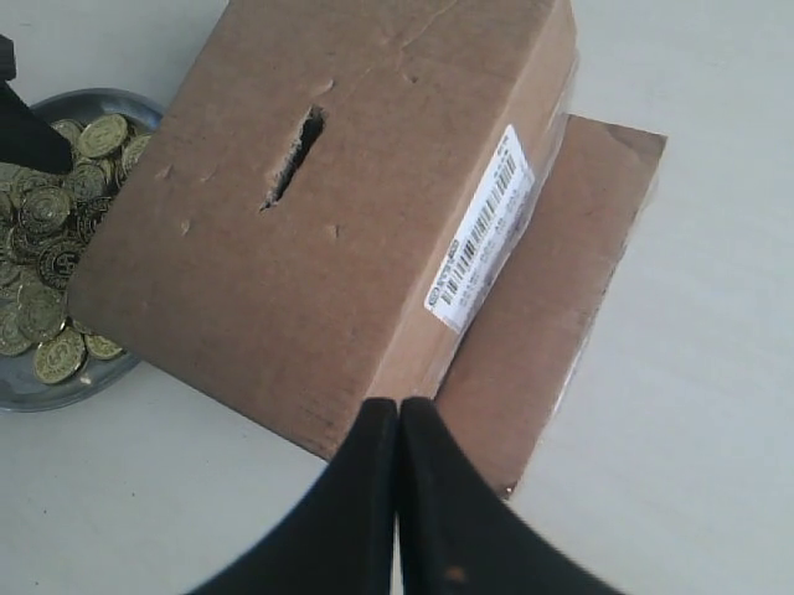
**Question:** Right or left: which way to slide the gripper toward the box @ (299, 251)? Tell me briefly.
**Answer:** The box @ (299, 251) is positioned to the gripper's left.

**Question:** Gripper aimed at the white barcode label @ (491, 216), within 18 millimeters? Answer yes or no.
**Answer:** no

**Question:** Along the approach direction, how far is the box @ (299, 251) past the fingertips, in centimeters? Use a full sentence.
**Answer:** The remaining forward travel before the fingers are even with the box @ (299, 251) is 11.3 centimeters.

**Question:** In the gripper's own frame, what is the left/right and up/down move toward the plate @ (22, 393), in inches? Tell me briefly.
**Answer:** Shift 8.4 inches left and 4.6 inches down.

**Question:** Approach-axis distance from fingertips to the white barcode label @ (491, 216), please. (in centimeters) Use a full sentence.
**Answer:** Measured along the approach axis, the fingertips are short of the white barcode label @ (491, 216) by 13.9 centimeters.

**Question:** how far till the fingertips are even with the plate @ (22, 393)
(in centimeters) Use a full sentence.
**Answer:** The forward offset of the plate @ (22, 393) from the gripper's fingertips along the gripper's pointing direction is 21.2 centimeters.

